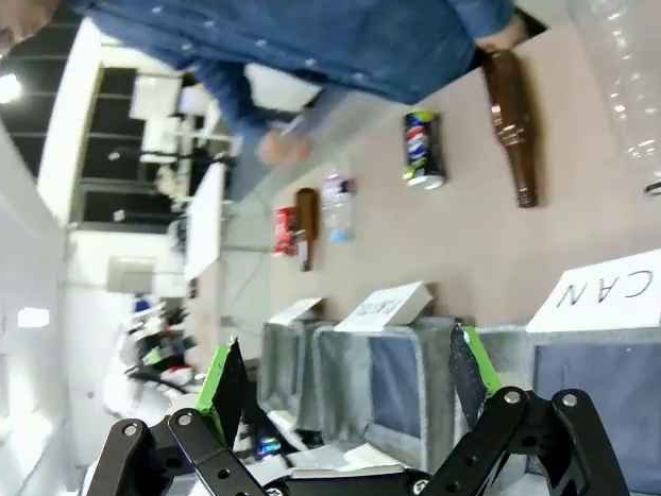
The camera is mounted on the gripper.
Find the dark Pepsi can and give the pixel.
(422, 149)
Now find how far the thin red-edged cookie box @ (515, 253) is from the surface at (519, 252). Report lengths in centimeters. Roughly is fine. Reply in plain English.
The camera can't see the thin red-edged cookie box from here.
